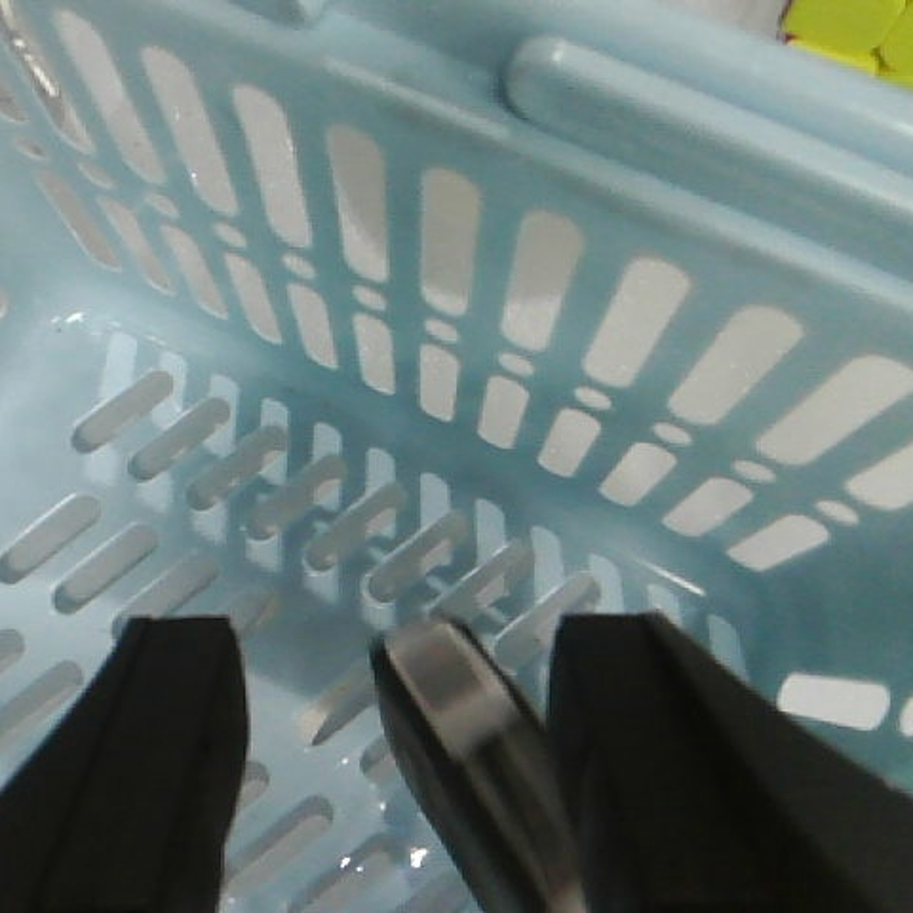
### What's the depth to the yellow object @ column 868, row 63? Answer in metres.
Roughly 0.292 m from the viewpoint.

